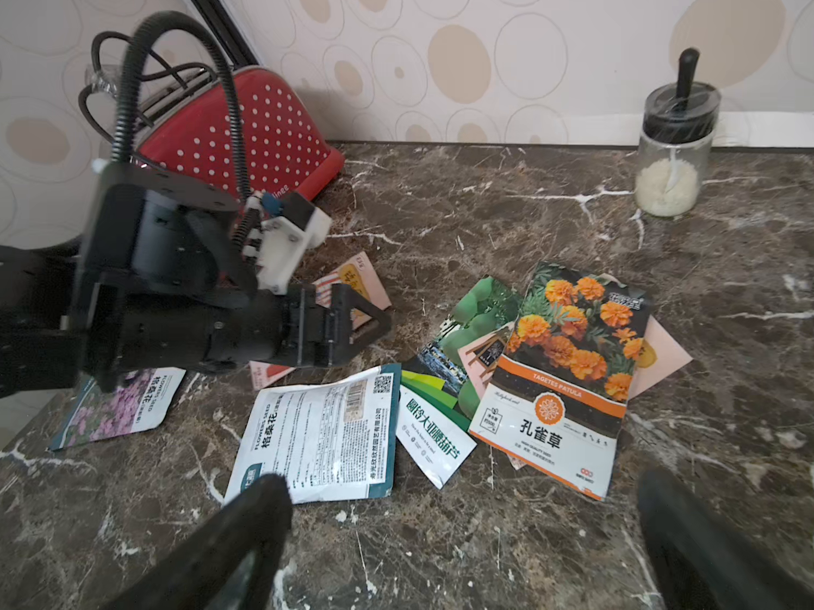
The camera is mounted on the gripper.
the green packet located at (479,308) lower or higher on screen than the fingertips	higher
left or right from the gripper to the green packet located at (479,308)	right
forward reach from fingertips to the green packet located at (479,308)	10.7 in
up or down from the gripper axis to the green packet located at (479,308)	down
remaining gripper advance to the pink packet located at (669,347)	7.8 in
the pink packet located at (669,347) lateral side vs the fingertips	right
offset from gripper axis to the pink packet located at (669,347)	right 7.0 in, then down 4.0 in
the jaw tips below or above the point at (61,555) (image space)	above
